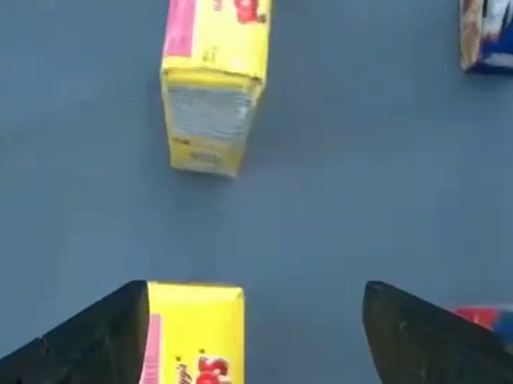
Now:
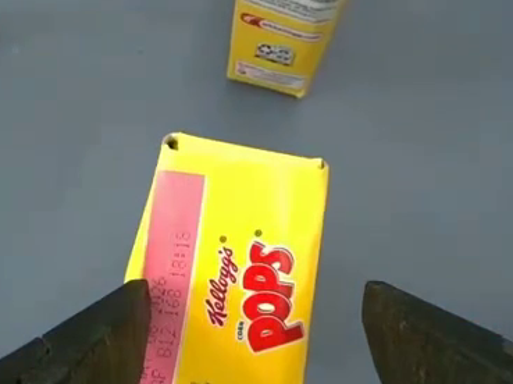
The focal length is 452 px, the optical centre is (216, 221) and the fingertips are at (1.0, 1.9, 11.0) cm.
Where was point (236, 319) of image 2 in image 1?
out of view
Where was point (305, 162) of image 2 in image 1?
[229, 292]
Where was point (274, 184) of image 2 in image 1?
[208, 314]
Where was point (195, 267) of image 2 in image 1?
[161, 381]
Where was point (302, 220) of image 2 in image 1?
[230, 336]
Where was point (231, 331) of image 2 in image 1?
out of view
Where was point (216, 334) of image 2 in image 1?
out of view
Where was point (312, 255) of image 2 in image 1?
[239, 356]
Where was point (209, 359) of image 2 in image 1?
out of view
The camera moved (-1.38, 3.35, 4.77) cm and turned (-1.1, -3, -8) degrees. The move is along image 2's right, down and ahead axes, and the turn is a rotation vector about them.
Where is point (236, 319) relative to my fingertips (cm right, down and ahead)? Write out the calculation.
In image 1: out of view, so can't triangulate
Estimated depth ≈ 10.1 cm
Right of the camera = (x - centre x) · depth / focal length = (236 - 216) · 10.1 / 452 = 0.4 cm
Down from the camera = (y - centre y) · depth / focal length = (319 - 221) · 10.1 / 452 = 2.2 cm
Offset = (right, down, depth) - fingertips = (0.4, 2.2, 10.1) - (1.0, 1.9, 11.0) = (-0.6, 0.3, -0.9) cm
Between the fingers? yes
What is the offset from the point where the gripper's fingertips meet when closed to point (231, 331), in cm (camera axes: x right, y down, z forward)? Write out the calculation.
In image 1: out of view, so can't triangulate
Estimated depth ≈ 10.1 cm
Right of the camera = (x - centre x) · depth / focal length = (231 - 216) · 10.1 / 452 = 0.3 cm
Down from the camera = (y - centre y) · depth / focal length = (331 - 221) · 10.1 / 452 = 2.5 cm
Offset = (right, down, depth) - fingertips = (0.3, 2.5, 10.1) - (1.0, 1.9, 11.0) = (-0.7, 0.6, -0.9) cm
Between the fingers? yes
